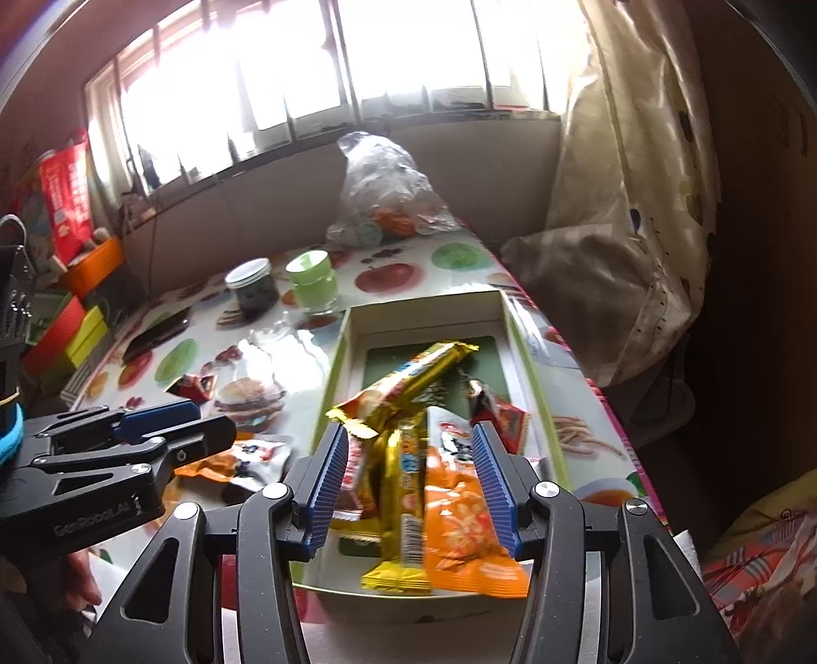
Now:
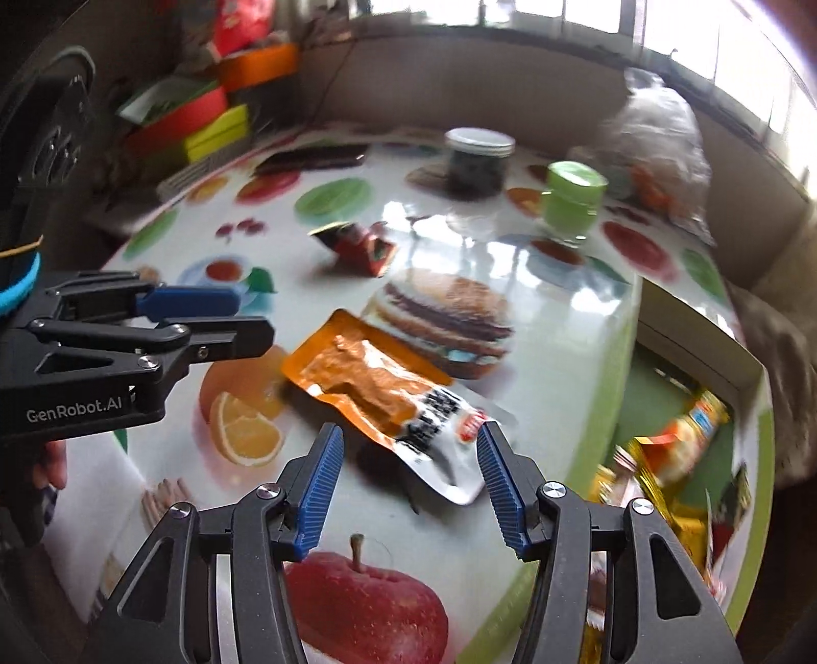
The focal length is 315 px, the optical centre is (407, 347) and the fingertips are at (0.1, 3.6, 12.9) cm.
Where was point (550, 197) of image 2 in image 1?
[297, 289]
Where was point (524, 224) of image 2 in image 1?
[294, 316]
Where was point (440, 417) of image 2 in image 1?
[250, 454]
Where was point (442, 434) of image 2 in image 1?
[252, 462]
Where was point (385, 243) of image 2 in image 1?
[208, 378]
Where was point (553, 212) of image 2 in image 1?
[303, 298]
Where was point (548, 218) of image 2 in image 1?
[303, 303]
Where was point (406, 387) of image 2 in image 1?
[231, 449]
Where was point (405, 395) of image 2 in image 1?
[230, 452]
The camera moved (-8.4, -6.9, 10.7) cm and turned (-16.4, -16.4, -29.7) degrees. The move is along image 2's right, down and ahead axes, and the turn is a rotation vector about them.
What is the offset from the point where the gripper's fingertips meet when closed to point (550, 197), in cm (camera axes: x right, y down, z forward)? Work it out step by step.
In image 1: (297, 289)
Lens distortion: too large to triangulate
Estimated depth ≈ 23.4 cm
Right of the camera ≈ 12.7 cm
Down from the camera ≈ -13.2 cm
From the fingertips = (right, down, depth) - fingertips = (12.7, -13.2, 23.4) - (0.1, 3.6, 12.9) = (12.6, -16.8, 10.5) cm
Between the fingers? no
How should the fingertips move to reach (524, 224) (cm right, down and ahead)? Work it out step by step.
In image 1: (294, 316)
Lens distortion: too large to triangulate
Estimated depth ≈ 26.4 cm
Right of the camera ≈ 11.0 cm
Down from the camera ≈ -11.5 cm
From the fingertips = (right, down, depth) - fingertips = (11.0, -11.5, 26.4) - (0.1, 3.6, 12.9) = (10.9, -15.1, 13.5) cm
Between the fingers? no
